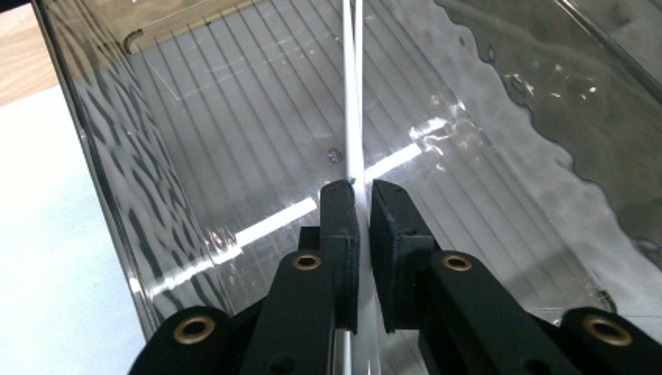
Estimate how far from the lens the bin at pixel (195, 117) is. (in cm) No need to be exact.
About 18 centimeters.
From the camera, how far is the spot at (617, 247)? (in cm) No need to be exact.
About 16 centimeters.
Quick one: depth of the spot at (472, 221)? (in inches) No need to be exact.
About 6 inches.
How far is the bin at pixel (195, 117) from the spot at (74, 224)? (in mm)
About 79 millimeters.
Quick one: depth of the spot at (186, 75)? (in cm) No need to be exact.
About 19 centimeters.
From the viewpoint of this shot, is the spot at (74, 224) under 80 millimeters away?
No.
